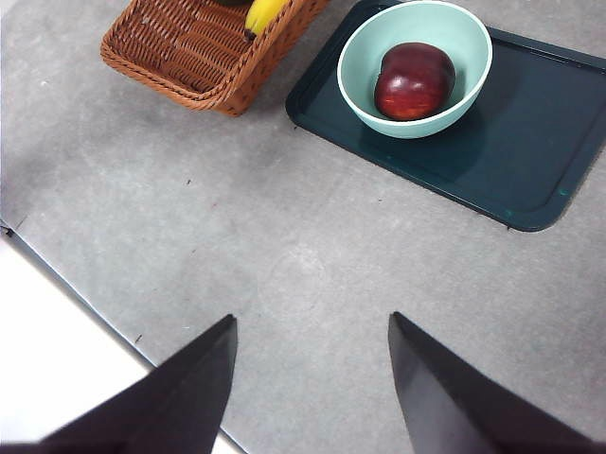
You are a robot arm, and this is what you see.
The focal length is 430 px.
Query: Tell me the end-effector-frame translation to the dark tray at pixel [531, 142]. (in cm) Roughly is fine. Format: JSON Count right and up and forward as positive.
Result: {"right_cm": 18, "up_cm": 1, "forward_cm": 24}
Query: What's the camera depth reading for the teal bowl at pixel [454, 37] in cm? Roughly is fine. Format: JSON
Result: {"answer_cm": 36}
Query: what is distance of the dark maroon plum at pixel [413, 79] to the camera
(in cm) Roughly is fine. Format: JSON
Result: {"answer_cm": 34}
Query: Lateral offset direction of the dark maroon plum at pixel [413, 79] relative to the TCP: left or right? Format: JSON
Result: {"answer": "right"}
